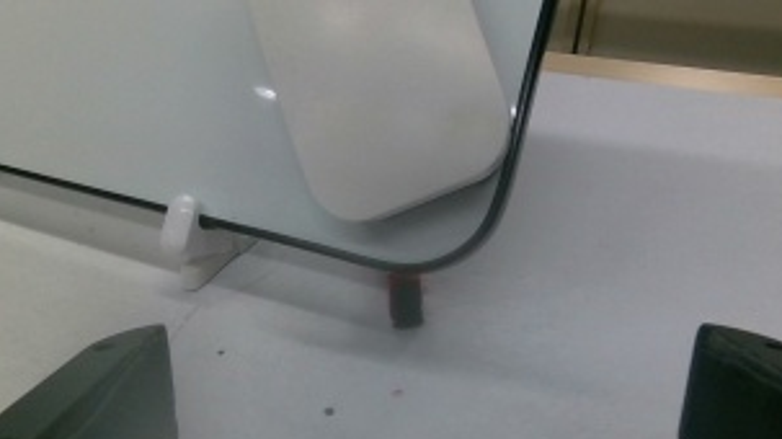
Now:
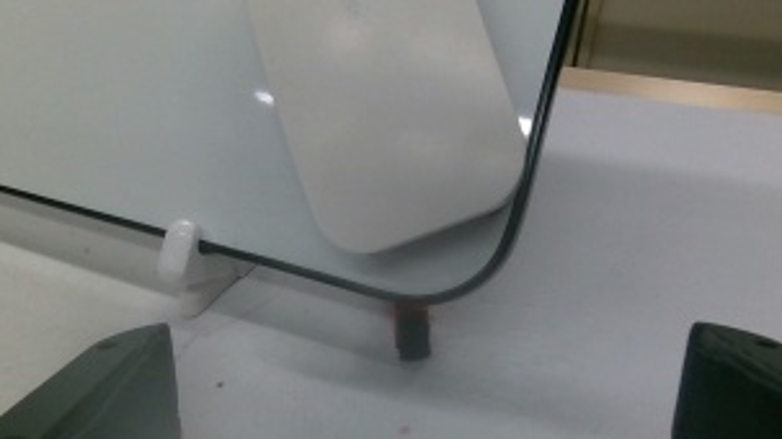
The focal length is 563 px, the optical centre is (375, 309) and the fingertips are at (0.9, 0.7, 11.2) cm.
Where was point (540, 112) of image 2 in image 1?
[524, 85]
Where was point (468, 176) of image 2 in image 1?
[455, 146]
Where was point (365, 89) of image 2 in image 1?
[357, 65]
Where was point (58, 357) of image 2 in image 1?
[65, 328]
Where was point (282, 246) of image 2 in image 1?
[280, 219]
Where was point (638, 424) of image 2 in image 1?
[624, 386]
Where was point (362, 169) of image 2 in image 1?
[355, 140]
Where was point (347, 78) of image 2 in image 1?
[340, 56]
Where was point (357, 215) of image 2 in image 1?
[351, 183]
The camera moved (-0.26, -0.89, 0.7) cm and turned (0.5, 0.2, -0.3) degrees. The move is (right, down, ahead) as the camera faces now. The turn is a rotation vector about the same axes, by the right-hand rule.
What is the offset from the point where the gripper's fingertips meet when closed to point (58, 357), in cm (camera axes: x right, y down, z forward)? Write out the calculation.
Match in image 1: (65, 328)
Lens distortion: small
Without the rotation = (65, 328) rotated by (-0.5, -0.2, 0.3) degrees = (62, 331)
Parallax in y = 331 - 357 = -26 px
Pixels from centre = 331 - 309 = 22 px
Depth = (focal length · move down - pixels from centre · move ahead) / parallax = (563 · (-0.89) - 22 · 0.7) / (-26) = (-501.07 - 15.4) / (-26) = -516.47 / (-26) = 19.9 cm
Right of the camera ≈ -11.4 cm
Down from the camera ≈ 1.7 cm
From the fingertips = (right, down, depth) - fingertips = (-11.4, 1.7, 19.9) - (0.9, 0.7, 11.2) = (-12.3, 1.0, 8.7) cm
Between the fingers? no
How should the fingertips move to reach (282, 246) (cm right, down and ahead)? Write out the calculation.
Match in image 1: (280, 219)
Lens distortion: small
Without the rotation = (280, 219) rotated by (-0.5, -0.2, 0.3) degrees = (279, 223)
Parallax in y = 223 - 246 = -23 px
Pixels from centre = 223 - 309 = -86 px
Depth = (focal length · move down - pixels from centre · move ahead) / parallax = (563 · (-0.89) - (-86) · 0.7) / (-23) = (-501.07 - (-60.2)) / (-23) = -440.87 / (-23) = 19.2 cm
Right of the camera = (x - centre x) · depth / focal length = (282 - 375) · 19.2 / 563 = -3.2 cm
Down from the camera = (y - centre y) · depth / focal length = (246 - 309) · 19.2 / 563 = -2.1 cm
From the fingertips = (right, down, depth) - fingertips = (-3.2, -2.1, 19.2) - (0.9, 0.7, 11.2) = (-4.1, -2.8, 8.0) cm
Between the fingers? no
